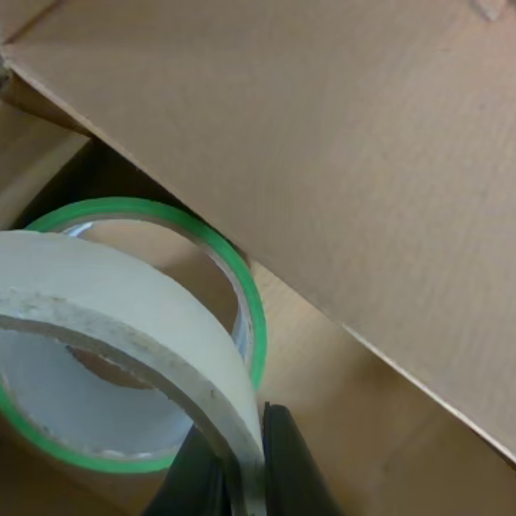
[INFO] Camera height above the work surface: 19.0 centimeters.
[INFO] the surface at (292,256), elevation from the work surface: 9.6 centimeters.
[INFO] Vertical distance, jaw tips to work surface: 10.0 centimeters.
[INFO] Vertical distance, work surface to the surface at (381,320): 9.4 centimeters.
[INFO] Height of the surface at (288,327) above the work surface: 0.0 centimeters.
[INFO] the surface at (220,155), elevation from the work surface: 9.4 centimeters.
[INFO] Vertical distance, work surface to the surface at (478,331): 8.6 centimeters.
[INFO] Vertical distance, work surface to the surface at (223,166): 9.5 centimeters.
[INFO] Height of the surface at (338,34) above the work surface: 7.0 centimeters.
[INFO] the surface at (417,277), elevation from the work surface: 8.7 centimeters.
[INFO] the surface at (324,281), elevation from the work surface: 9.5 centimeters.
